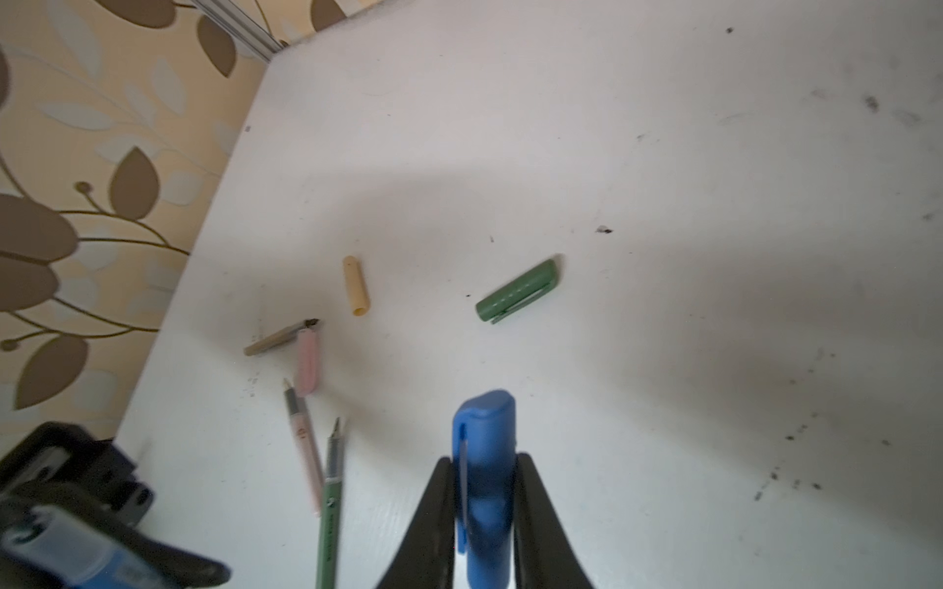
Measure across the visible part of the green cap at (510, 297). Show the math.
True size ≈ 5.8 cm
Edges: (479, 317), (559, 268)
Size in the image = √((559 - 479)² + (317 - 268)²) = 94 px
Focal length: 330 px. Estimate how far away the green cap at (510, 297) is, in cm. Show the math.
Depth = focal length × true size / size in the image = 330 × 5.8 / 94 = 20.4 cm
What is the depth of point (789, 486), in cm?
13.2
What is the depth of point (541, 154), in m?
0.239
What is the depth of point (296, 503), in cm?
27.5
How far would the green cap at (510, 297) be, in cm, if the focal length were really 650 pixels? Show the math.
Depth = focal length × true size / size in the image = 650 × 5.8 / 94 = 40.1 cm
